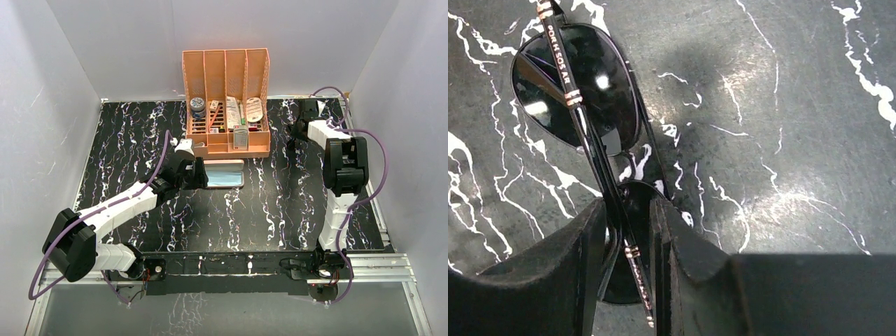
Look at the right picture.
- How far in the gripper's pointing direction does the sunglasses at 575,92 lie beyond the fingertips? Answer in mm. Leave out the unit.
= 32
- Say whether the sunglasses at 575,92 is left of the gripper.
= Yes.
